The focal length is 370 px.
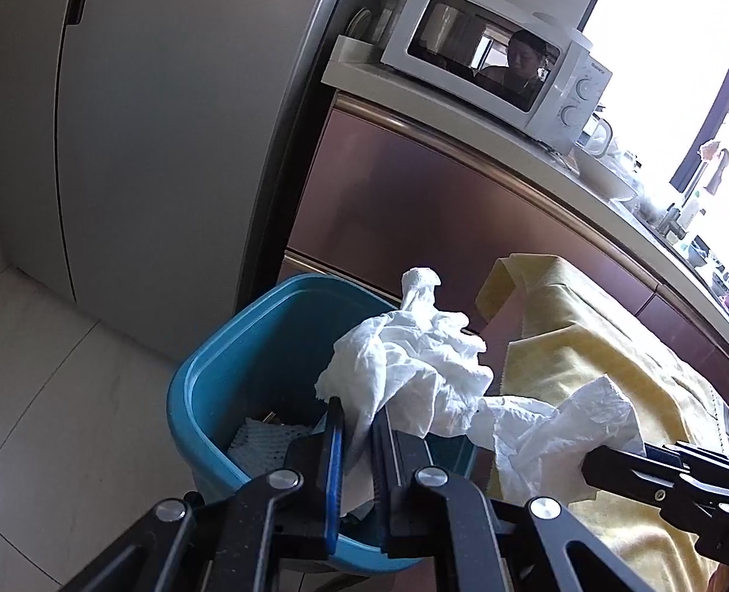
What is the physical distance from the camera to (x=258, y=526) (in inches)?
2.32

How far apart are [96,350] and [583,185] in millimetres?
1221

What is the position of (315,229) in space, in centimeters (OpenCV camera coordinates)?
(-9.0, -12.3, 67.3)

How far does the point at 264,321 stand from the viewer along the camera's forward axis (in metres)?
0.27

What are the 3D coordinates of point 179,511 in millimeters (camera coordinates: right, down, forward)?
(-40, 46, 62)

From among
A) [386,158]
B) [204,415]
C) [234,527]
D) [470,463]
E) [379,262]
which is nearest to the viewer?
[234,527]

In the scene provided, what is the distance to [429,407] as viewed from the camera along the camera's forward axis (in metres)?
0.12

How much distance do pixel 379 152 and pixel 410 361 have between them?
20.01 inches

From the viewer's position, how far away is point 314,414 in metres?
0.37

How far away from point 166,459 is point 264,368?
0.62 m

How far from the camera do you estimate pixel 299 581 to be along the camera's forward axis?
2.036ft

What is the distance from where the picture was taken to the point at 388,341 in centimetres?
13.4

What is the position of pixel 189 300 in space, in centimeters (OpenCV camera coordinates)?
(-36.7, 0.6, 71.1)

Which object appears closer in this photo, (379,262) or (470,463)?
(470,463)

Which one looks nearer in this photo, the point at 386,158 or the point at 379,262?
the point at 386,158

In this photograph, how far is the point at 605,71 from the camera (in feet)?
1.77

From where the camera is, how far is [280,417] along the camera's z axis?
15.19 inches

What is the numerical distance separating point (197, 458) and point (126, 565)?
0.13 meters

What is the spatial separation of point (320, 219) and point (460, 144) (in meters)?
0.28

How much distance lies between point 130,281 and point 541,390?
815mm

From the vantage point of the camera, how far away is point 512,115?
25.27 inches

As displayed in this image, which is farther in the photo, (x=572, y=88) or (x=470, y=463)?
(x=572, y=88)

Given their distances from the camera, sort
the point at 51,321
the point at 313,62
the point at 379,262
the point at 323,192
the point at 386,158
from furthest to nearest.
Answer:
the point at 51,321 > the point at 379,262 > the point at 323,192 > the point at 386,158 > the point at 313,62
